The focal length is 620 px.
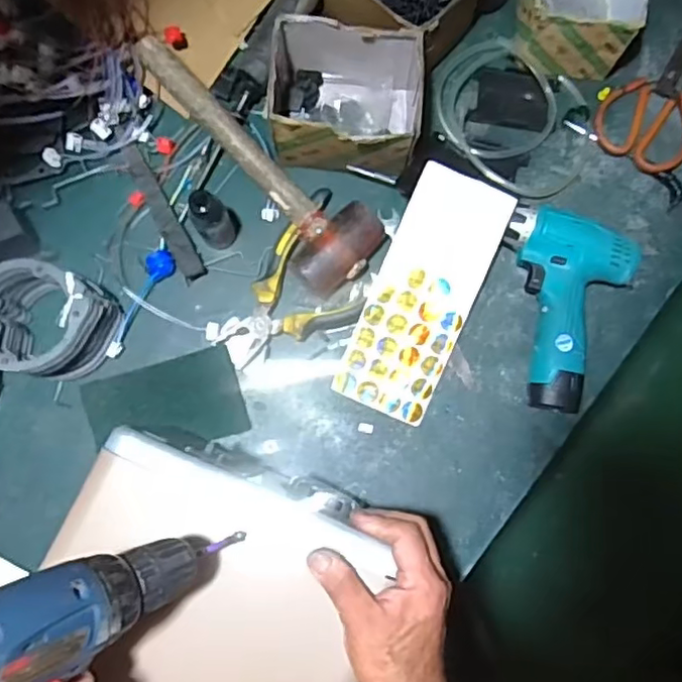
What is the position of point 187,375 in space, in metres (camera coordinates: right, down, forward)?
(-0.150, 0.035, 0.629)

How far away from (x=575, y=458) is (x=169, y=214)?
1.05 metres

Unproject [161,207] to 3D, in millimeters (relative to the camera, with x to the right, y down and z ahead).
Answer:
(-181, -137, 660)

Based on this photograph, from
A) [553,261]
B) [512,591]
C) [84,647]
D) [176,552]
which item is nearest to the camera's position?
[84,647]

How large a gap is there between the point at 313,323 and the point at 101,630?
0.34m

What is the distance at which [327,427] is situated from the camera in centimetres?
63.5

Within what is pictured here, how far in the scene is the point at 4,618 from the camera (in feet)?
1.07

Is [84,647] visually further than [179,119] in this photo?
No

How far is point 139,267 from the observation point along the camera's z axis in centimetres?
65.6

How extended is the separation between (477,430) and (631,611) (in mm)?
973

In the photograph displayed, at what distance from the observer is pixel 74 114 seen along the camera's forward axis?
0.68 metres

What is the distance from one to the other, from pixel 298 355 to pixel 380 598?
263 millimetres

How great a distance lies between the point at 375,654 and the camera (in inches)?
16.96

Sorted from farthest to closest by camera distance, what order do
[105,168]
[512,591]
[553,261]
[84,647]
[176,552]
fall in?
[512,591], [105,168], [553,261], [176,552], [84,647]

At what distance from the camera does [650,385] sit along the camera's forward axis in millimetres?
1332

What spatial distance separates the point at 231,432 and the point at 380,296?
20.2 cm

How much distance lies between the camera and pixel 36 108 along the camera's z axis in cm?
63.1

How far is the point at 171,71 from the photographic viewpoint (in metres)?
0.59

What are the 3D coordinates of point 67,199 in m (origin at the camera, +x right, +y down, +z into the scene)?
(-0.279, -0.145, 0.671)

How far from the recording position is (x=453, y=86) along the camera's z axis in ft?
2.19

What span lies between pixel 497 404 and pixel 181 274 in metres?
0.35

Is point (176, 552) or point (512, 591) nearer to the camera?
point (176, 552)

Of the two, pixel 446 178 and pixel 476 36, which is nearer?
pixel 446 178
